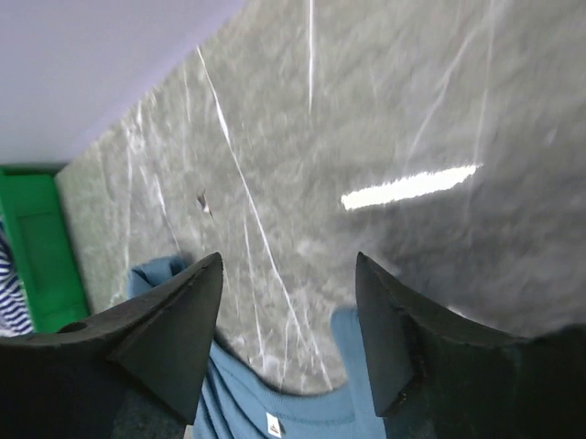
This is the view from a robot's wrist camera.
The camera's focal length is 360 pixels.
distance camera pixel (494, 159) Somewhere near 0.119 m.
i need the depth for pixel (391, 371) Pixel (391, 371) sits about 0.088 m away.
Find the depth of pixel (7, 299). Roughly 0.419 m from the viewpoint.
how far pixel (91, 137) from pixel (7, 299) ~0.239 m
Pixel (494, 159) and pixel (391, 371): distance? They're about 0.078 m apart.
